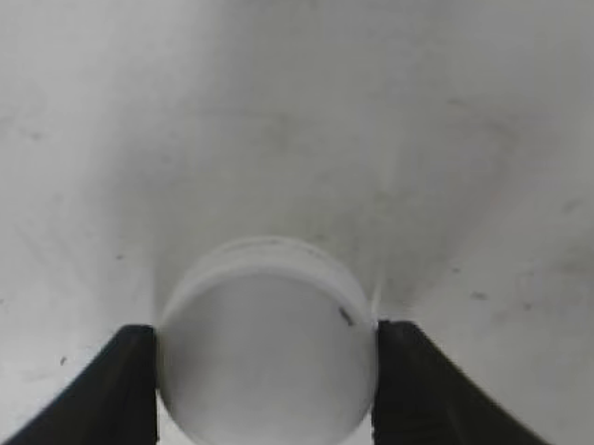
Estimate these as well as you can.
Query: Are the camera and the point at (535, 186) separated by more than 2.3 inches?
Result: Yes
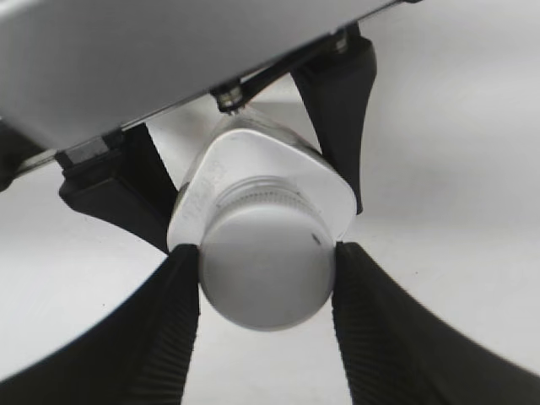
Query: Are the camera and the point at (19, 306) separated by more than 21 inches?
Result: No
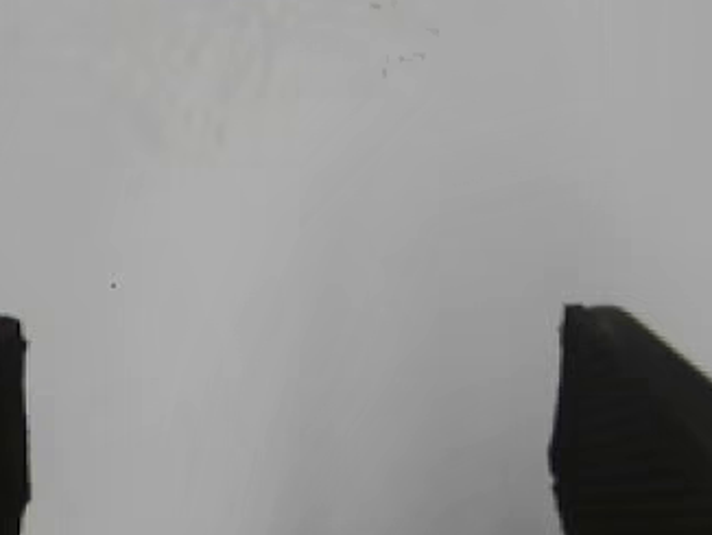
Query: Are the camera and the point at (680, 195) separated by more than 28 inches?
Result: No
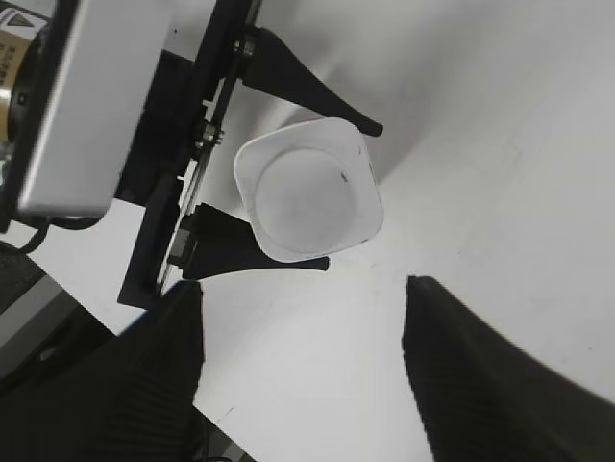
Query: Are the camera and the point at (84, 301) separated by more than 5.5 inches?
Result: Yes
